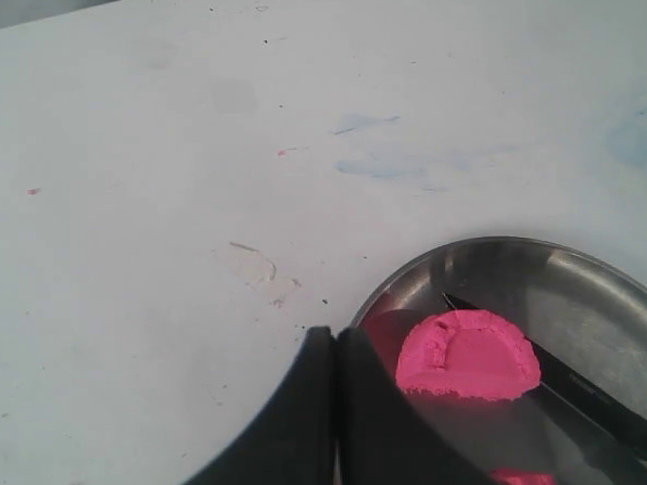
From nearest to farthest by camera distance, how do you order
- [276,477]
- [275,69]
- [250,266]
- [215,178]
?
[276,477], [250,266], [215,178], [275,69]

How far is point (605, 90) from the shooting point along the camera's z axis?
1.506 feet

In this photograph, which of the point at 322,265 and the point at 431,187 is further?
the point at 431,187

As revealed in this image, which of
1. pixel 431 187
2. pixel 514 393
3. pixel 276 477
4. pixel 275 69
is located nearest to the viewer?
pixel 276 477

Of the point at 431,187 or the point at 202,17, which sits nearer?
the point at 431,187

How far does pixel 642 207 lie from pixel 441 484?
404 millimetres

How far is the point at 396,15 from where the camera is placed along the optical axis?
0.451 metres

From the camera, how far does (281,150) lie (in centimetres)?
35.5

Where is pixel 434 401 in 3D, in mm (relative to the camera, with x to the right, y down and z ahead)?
(60, 86, 291)

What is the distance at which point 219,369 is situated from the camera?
277mm

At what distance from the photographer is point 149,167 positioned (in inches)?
12.87

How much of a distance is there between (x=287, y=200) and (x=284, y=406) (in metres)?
0.257

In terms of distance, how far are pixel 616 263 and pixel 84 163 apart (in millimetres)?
349

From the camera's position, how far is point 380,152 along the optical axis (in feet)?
1.220

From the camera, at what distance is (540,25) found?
0.487 m

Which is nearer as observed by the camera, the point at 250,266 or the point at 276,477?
the point at 276,477

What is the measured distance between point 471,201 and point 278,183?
0.133 metres

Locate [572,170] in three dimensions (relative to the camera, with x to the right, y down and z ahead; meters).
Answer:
(0.188, -0.054, 0.402)

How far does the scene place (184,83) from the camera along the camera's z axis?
0.366 m

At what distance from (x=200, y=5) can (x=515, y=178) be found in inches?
10.62

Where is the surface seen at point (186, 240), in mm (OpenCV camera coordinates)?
(-79, -1, 308)

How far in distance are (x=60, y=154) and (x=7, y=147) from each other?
0.095ft

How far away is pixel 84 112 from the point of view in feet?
1.107
